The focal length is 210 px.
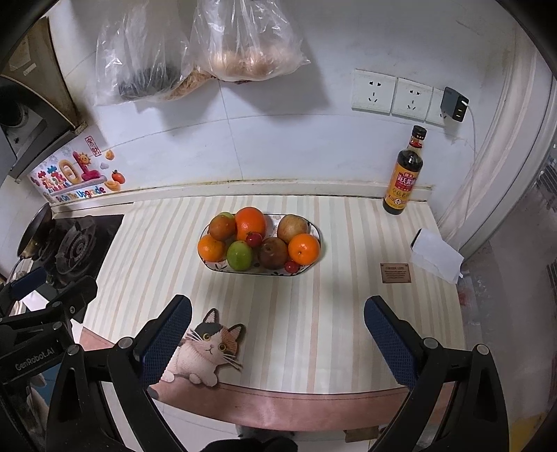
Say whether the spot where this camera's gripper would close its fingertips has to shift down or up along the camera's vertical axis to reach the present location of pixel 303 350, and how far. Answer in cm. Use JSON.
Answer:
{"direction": "down", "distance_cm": 17.7}

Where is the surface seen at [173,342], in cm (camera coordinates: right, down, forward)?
(-5.0, 5.1, 8.7)

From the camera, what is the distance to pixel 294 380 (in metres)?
0.330

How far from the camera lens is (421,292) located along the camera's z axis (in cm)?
39.5

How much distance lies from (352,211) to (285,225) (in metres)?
0.204

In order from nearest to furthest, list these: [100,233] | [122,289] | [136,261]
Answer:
[122,289] → [136,261] → [100,233]

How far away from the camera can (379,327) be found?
0.091 meters

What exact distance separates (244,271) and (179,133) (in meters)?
0.370

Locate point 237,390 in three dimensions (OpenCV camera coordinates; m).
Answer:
(-0.073, 0.287, 0.323)

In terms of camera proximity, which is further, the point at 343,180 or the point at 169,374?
the point at 343,180

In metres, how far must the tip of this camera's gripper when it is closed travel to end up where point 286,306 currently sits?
0.305

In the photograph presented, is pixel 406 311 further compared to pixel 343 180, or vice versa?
pixel 343 180

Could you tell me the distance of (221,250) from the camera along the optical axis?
17.75 inches

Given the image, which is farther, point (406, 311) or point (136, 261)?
point (136, 261)

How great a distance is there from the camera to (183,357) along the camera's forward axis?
36.2 cm

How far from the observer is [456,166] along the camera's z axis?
41.9 cm

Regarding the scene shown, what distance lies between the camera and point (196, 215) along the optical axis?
577mm

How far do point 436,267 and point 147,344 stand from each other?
55.2 cm

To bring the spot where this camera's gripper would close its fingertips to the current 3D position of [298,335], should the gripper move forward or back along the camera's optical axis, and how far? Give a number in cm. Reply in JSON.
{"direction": "forward", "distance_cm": 25.1}

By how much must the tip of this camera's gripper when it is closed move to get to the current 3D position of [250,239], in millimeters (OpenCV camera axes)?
(-53, -30, 300)

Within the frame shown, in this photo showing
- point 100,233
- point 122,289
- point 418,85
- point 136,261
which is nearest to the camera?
point 418,85

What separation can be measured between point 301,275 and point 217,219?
0.211 meters

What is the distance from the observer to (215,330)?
39.6 cm

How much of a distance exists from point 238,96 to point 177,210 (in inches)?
14.91

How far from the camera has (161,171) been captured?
55.8cm

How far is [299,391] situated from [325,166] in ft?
1.650

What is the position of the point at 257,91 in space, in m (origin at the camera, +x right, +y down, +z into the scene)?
(-0.040, -0.292, 0.362)
